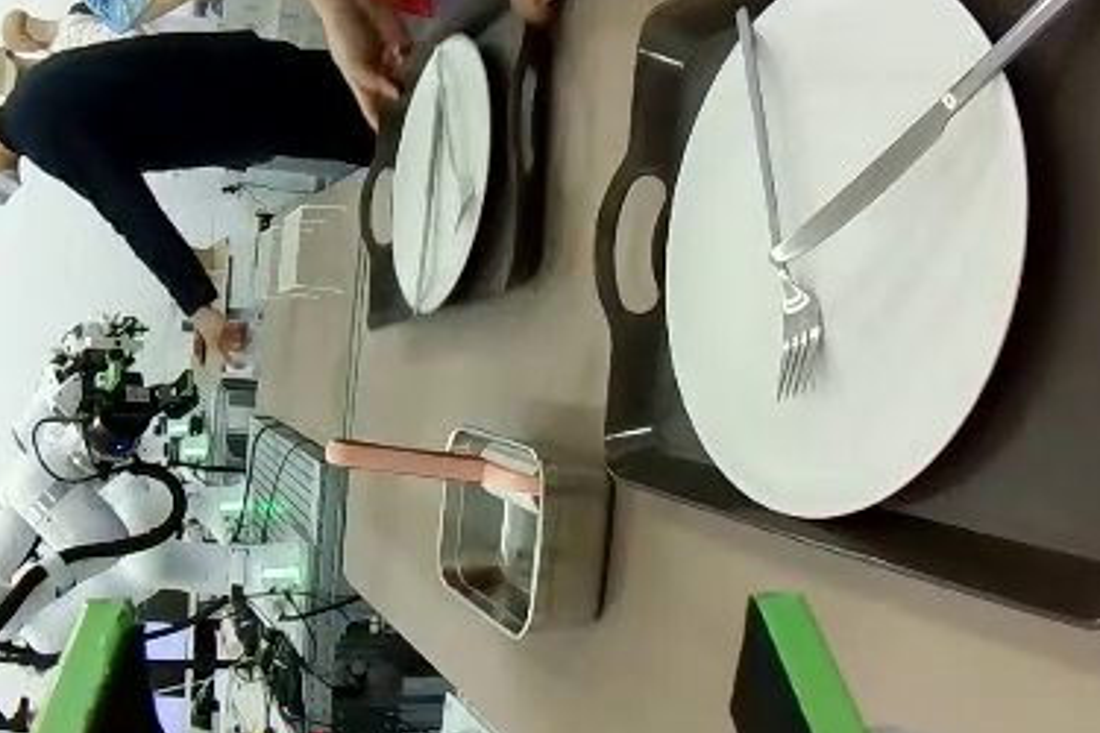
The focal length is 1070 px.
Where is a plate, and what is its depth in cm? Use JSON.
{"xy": [447, 177], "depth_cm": 98.7}
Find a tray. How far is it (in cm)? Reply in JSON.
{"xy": [1045, 511], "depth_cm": 35.9}
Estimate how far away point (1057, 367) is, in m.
0.360
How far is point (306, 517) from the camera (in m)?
2.356
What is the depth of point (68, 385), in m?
1.301
